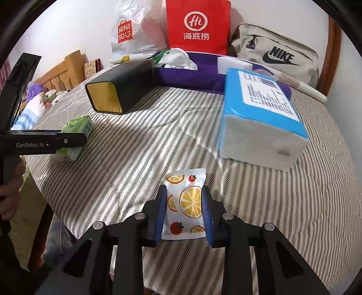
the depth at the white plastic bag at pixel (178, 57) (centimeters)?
approximately 25 cm
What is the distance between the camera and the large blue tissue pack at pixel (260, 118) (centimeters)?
approximately 10 cm
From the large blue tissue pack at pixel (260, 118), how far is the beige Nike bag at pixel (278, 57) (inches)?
approximately 17 in
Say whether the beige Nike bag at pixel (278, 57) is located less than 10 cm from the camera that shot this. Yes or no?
no
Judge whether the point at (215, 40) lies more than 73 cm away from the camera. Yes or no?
no
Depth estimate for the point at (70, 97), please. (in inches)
approximately 12 in
